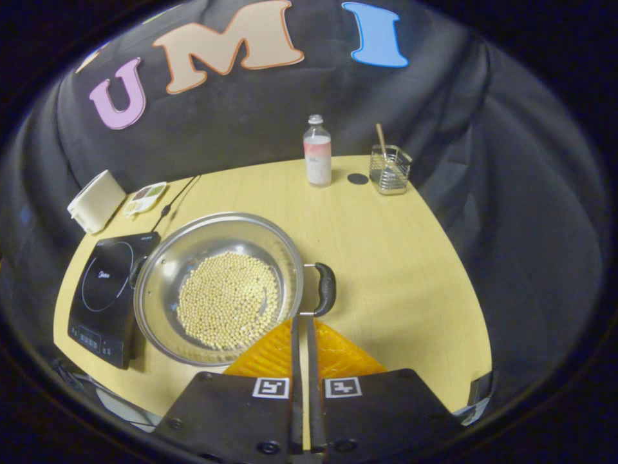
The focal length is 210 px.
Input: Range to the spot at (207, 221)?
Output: Roughly 357mm
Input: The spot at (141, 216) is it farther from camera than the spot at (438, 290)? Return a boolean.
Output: True
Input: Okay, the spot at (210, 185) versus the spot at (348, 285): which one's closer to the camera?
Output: The spot at (348, 285)
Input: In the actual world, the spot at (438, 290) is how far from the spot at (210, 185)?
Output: Roughly 697mm
